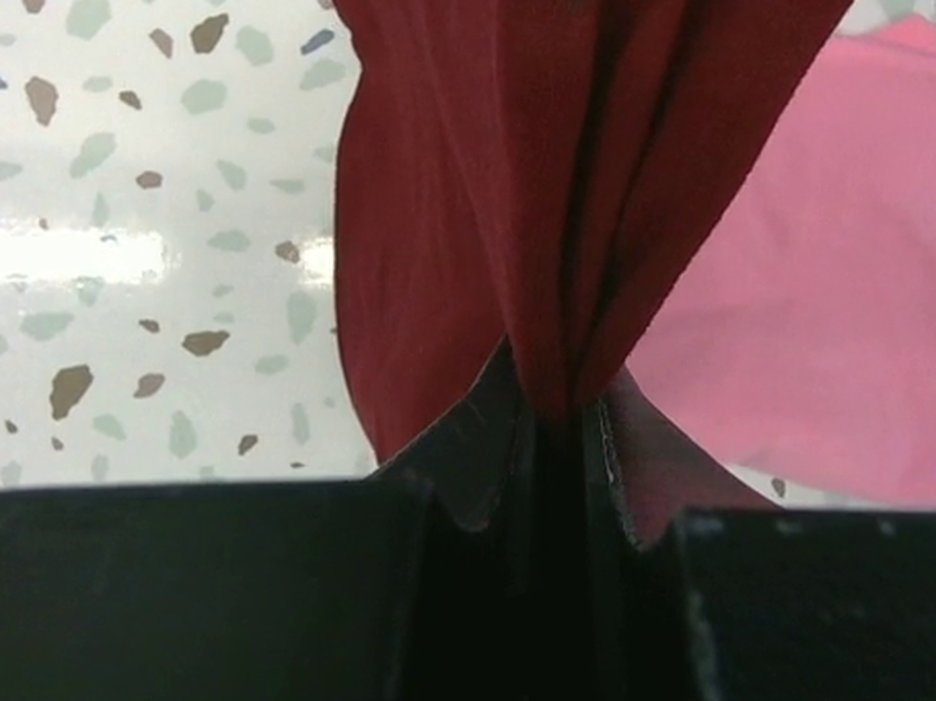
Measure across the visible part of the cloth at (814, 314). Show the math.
Physical size ~ 20.3 cm
Edge pixels: (794, 479), (848, 38)
Apparent size = sqrt((848 - 794)**2 + (479 - 38)**2) = 444 px
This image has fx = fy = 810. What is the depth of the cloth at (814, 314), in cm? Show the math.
Depth = focal length * physical size / apparent size = 810 * 20.3 / 444 = 37.0 cm
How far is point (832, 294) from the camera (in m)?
0.363
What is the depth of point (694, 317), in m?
0.357
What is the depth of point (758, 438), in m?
0.354
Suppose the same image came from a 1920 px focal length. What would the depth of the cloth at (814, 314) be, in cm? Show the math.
Depth = focal length * physical size / apparent size = 1920 * 20.3 / 444 = 87.8 cm
